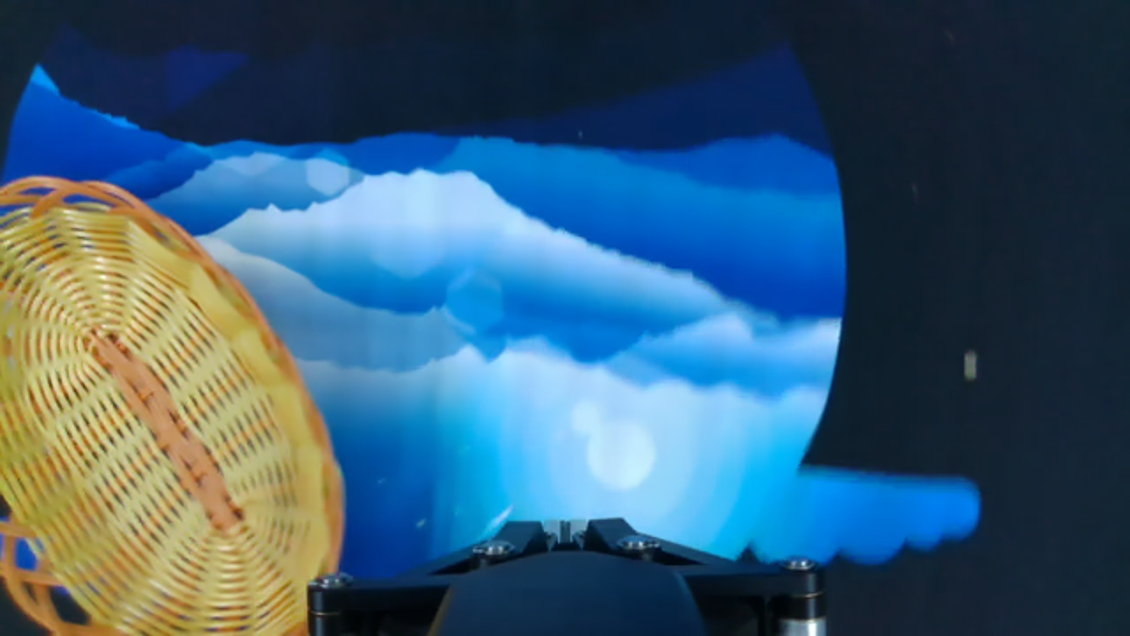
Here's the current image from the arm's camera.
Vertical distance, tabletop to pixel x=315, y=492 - 2 centimetres
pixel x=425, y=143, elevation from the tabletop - 0 centimetres
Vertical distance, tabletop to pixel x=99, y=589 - 2 centimetres
